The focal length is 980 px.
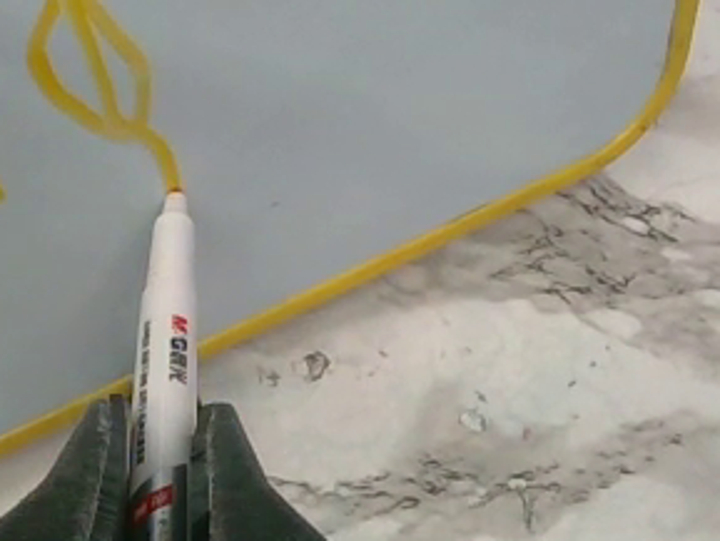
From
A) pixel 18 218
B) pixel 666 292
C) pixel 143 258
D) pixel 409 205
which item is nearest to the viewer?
pixel 18 218

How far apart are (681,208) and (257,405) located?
0.126 metres

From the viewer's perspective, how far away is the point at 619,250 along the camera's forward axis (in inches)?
10.63

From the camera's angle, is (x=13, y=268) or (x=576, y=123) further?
(x=576, y=123)

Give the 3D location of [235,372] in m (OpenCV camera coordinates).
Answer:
(-0.032, 0.026, 0.244)

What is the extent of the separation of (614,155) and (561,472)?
79 mm

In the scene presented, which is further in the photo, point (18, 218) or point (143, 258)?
point (143, 258)

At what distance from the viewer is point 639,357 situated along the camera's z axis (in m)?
0.259

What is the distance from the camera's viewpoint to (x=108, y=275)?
0.639ft

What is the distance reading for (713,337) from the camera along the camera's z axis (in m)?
0.264

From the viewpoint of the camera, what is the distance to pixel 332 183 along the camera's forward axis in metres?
0.210

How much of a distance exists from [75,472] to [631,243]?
19.6cm

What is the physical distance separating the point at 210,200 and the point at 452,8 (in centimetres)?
6.0

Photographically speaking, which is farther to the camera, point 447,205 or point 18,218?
point 447,205

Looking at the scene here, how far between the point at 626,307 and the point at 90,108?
155 mm

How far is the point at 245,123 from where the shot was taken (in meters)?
0.187

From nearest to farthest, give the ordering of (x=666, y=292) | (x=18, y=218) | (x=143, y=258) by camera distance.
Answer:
(x=18, y=218)
(x=143, y=258)
(x=666, y=292)

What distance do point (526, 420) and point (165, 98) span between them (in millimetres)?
127

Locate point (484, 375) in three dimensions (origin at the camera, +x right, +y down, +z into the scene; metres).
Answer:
(0.031, 0.026, 0.253)

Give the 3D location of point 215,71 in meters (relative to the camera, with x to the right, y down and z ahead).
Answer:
(-0.026, -0.036, 0.176)

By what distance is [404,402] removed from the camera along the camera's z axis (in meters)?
0.247

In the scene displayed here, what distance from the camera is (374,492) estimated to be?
238 mm

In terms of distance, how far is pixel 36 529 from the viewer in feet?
0.295
